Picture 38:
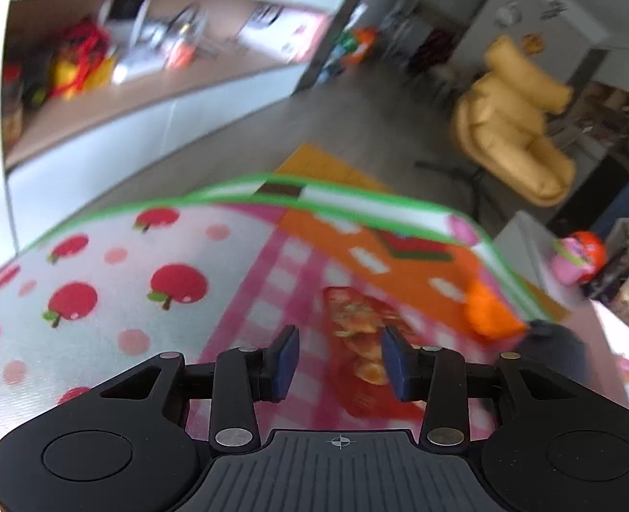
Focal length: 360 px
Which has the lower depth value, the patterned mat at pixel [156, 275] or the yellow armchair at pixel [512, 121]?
The patterned mat
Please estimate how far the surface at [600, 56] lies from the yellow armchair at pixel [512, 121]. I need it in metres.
~3.70 metres
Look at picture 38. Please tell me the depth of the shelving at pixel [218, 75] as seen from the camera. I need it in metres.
~1.09 metres
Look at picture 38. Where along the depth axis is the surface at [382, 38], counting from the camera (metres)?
~4.38 metres
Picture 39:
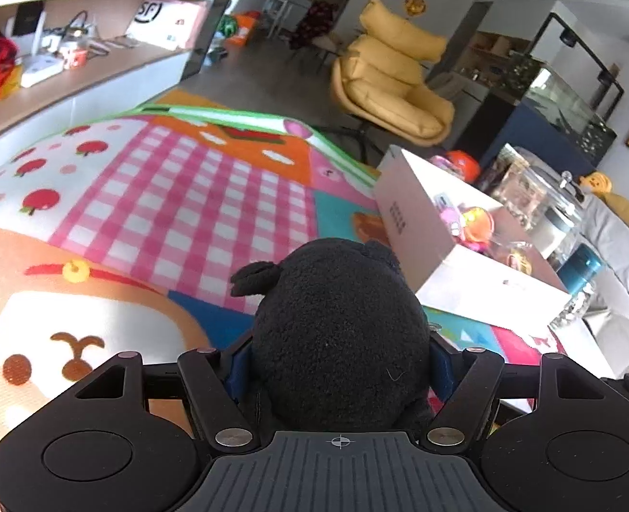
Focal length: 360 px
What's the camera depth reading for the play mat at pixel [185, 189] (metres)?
~0.28 metres
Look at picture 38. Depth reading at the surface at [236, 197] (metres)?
~0.25 metres
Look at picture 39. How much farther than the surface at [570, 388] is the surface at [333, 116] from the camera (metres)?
~2.62 metres
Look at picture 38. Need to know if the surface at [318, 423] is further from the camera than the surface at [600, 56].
No
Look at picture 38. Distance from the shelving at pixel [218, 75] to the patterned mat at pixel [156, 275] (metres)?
~1.13 metres
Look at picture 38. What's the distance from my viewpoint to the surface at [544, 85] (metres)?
~1.73 metres
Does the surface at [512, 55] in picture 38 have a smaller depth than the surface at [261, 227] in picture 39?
No
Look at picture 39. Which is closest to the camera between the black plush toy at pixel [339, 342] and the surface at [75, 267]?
The black plush toy at pixel [339, 342]
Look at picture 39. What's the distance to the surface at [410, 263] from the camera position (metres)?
~0.32 metres
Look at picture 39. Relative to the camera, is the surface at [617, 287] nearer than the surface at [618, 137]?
Yes
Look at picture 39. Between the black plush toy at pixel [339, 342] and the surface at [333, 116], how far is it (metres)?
~2.83 metres
